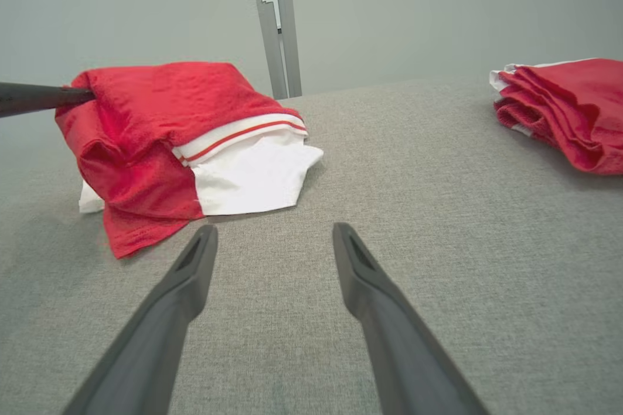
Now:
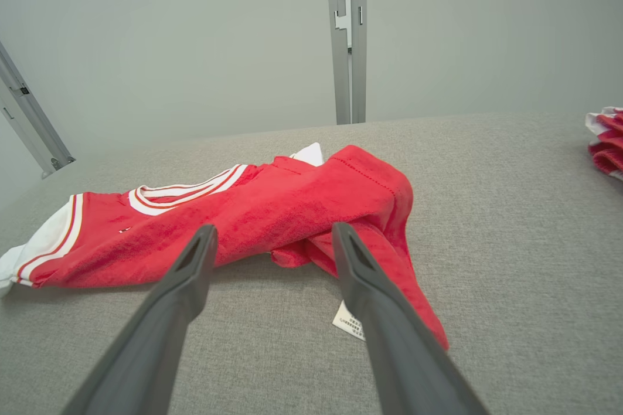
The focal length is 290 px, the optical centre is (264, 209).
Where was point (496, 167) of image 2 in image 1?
[410, 130]
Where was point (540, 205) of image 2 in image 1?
[447, 162]
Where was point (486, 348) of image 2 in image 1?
hidden
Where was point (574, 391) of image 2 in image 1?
[476, 337]
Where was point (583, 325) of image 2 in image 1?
[484, 272]
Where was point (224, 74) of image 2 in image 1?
[152, 56]
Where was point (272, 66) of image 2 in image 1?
[202, 46]
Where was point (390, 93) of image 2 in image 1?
[323, 69]
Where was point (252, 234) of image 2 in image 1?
moved
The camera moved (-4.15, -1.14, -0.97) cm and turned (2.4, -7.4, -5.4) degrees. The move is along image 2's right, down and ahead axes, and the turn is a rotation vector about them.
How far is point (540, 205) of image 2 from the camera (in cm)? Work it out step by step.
In image 1: (447, 162)
Lens distortion: too large to triangulate
Estimated depth ~ 24.4 cm
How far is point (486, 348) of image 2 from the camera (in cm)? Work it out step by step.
In image 1: hidden, so can't triangulate
Estimated depth ~ 17.5 cm
